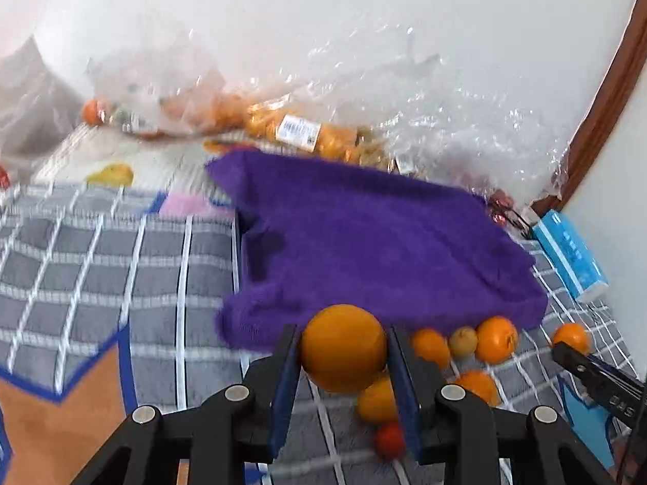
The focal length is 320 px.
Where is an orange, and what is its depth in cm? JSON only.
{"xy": [495, 333], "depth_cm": 24.4}
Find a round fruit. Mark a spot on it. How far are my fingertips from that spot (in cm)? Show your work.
Where the fingertips would meet: at (343, 336), depth ≈ 13.1 cm
Round fruit: at (344, 340), depth ≈ 10.4 cm
Ahead = object depth - fingertip depth = 10.4 - 13.1 = -2.7 cm
Right of the fingertips ≈ 0.0 cm
Down from the fingertips ≈ -0.5 cm
Straight-line distance = sqrt(ahead^2 + right^2 + down^2) = sqrt((-2.7)^2 + 0.0^2 + (-0.5)^2) = 2.7 cm
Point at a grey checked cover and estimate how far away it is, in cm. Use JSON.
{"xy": [142, 264], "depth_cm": 20.5}
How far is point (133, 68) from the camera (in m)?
0.21
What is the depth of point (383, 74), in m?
0.41
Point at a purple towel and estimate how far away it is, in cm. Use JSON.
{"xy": [413, 252], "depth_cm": 33.1}
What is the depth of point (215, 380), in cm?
16.9
